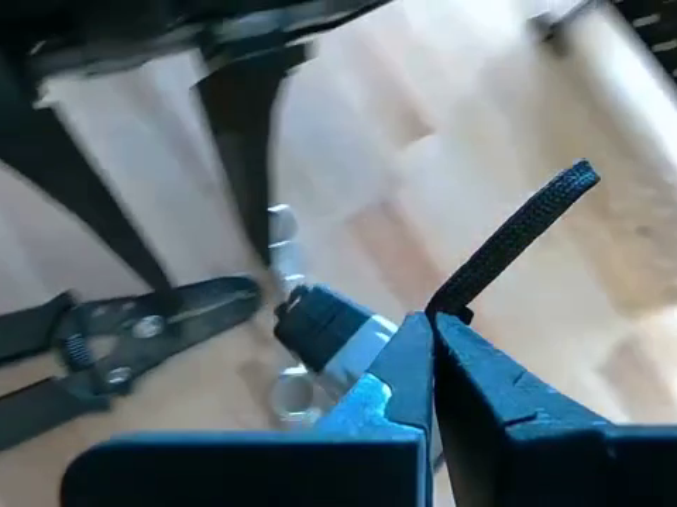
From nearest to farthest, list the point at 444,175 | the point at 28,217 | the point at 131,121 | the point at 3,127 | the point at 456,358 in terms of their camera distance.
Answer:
1. the point at 456,358
2. the point at 3,127
3. the point at 28,217
4. the point at 131,121
5. the point at 444,175

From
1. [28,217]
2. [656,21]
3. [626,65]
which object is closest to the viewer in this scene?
[28,217]

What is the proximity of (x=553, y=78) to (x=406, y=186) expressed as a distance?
0.556ft

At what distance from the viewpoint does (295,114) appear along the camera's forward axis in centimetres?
25.9

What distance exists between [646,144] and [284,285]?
0.317 m

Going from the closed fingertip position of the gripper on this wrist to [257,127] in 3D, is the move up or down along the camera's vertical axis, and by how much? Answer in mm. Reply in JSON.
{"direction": "up", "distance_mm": 62}

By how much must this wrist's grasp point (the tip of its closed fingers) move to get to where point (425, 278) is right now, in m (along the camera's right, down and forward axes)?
(0.026, -0.005, 0.146)

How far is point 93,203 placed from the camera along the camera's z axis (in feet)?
0.462

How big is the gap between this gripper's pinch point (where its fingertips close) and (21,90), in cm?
11.9

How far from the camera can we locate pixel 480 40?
1.051 ft

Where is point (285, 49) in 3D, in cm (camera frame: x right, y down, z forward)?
(-1.6, -6.4, 14.5)

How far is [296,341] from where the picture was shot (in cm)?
15.9

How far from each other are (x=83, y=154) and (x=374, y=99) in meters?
0.184

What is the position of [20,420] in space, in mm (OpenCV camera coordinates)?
(-115, 61, 180)

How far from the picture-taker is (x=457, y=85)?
0.301 m

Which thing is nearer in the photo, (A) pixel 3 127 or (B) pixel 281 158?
(A) pixel 3 127

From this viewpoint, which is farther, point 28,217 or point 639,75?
point 639,75

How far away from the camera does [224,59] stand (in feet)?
0.473

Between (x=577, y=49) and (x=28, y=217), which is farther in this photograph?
(x=577, y=49)

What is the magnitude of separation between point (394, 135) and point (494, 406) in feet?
0.764

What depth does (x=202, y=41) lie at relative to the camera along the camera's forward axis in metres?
0.148

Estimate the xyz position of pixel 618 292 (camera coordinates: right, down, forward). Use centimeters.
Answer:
(19.1, 2.6, 29.1)

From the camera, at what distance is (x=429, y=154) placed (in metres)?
0.278

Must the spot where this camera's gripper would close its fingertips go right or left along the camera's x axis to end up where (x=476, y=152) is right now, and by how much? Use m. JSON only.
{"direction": "right", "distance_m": 0.067}

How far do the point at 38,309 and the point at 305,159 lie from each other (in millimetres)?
137

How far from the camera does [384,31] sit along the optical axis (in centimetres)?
29.6

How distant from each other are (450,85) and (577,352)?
19.2 cm
